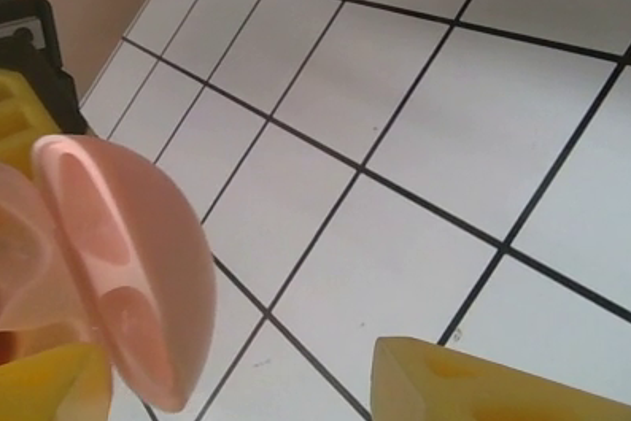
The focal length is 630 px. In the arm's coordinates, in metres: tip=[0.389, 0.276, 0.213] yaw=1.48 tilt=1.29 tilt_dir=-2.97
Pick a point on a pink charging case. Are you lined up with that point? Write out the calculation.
Pink charging case: pixel (43, 262)
Going straight down, the gripper lands: below the picture
Offset right in the picture: about -0.020 m
Offset up in the picture: about 0.016 m
Picture right, in the arm's axes = (cos(yaw), sin(yaw)) = (cos(1.48), sin(1.48)) = (0.091, 0.996)
Picture up, in the arm's axes = (-sin(yaw), cos(yaw)) = (-0.996, 0.091)
Move = offset right * picture right + offset up * picture up = -0.020 * (0.091, 0.996) + 0.016 * (-0.996, 0.091) = (-0.018, -0.018) m
Target = tip + move = (0.389, 0.276) + (-0.018, -0.018) = (0.371, 0.258) m
Distance to move = sqrt((-0.018)^2 + (-0.018)^2) = 0.025 m
Lined up (within 0.02 m)? 0.025 >= 0.02, so no
